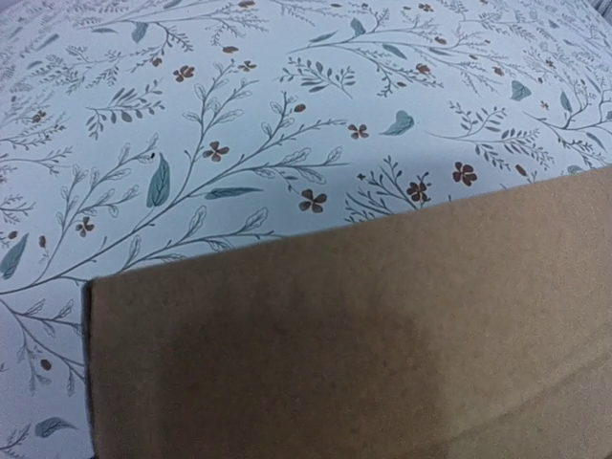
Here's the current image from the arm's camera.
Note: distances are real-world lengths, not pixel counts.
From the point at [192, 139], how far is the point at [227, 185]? Around 4.1 centimeters
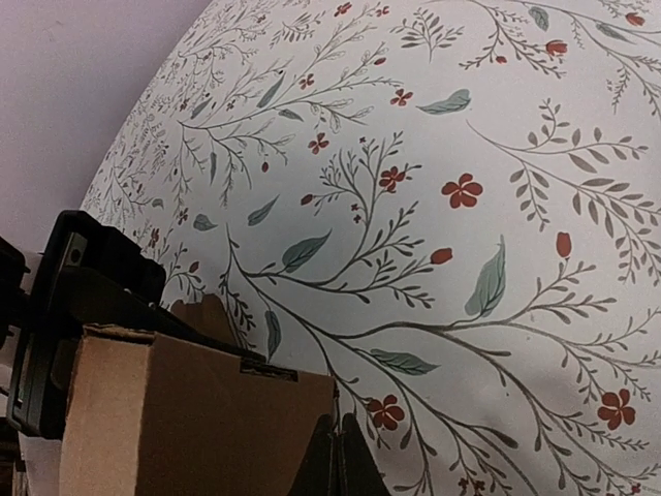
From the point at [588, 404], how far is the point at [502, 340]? Around 4.0 centimeters
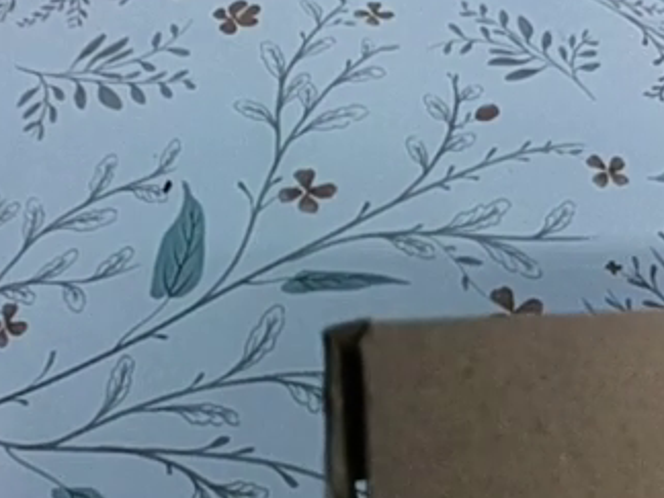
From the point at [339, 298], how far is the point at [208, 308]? Around 3.2 centimeters
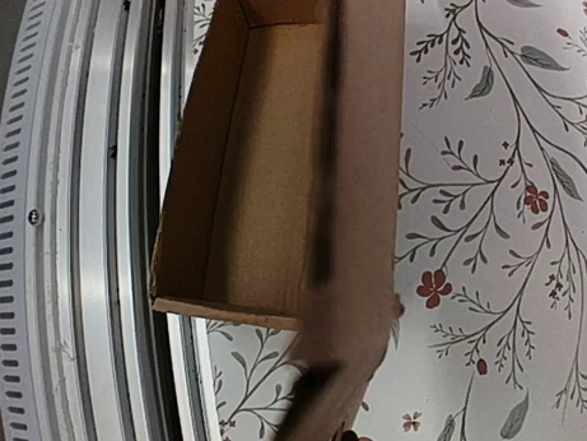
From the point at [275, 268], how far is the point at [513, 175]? Around 13.4 centimeters
